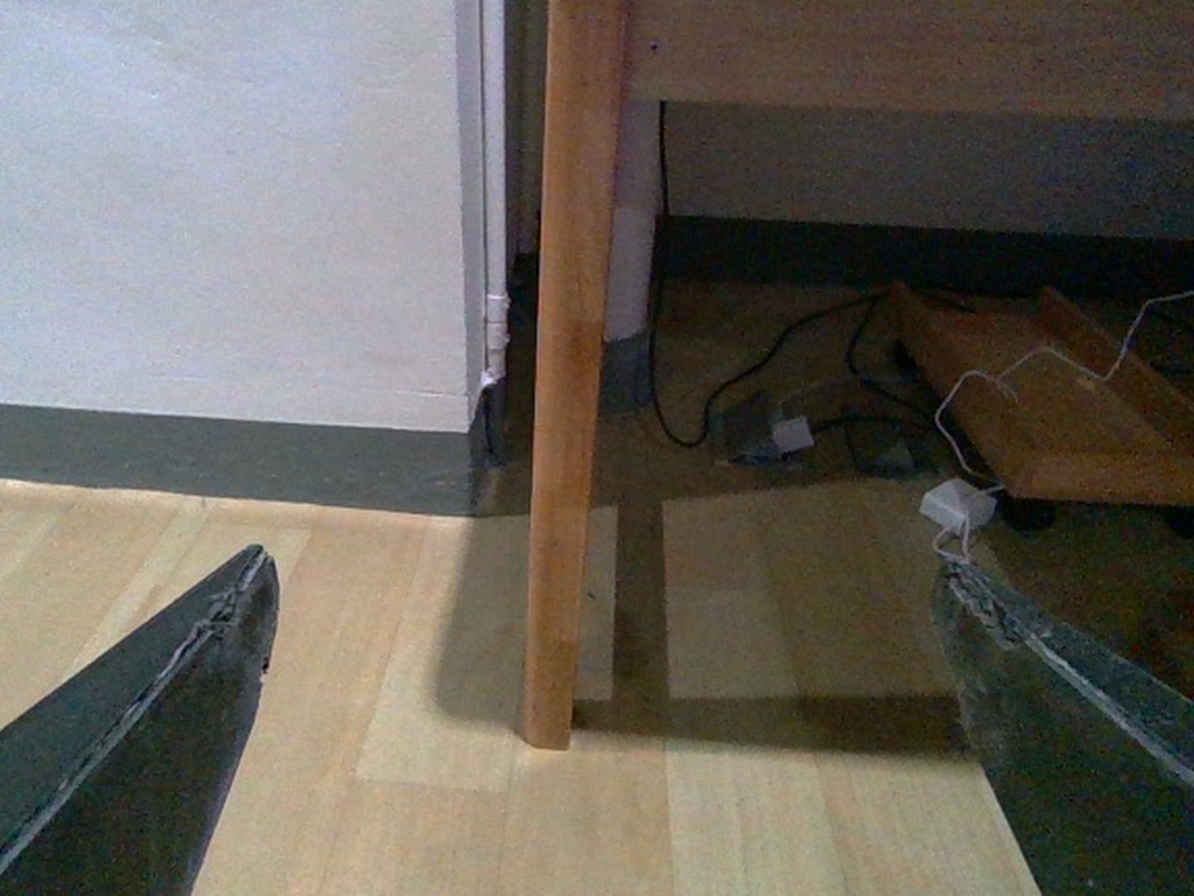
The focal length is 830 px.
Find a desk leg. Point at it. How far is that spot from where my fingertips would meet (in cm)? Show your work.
Where the fingertips would meet: pixel (602, 584), depth ≈ 10.2 cm
Desk leg: pixel (569, 430), depth ≈ 50.0 cm
Forward = object depth − fingertip depth = 50.0 − 10.2 = 39.8 cm
Right of the fingertips ≈ 1.5 cm
Down from the fingertips ≈ -0.9 cm
Total distance = √(forward² + right² + down²) = √(39.8² + 1.5² + (-0.9)²) = 39.8 cm
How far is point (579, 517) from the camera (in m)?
0.536
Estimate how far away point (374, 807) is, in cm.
63.4
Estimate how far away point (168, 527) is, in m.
0.916
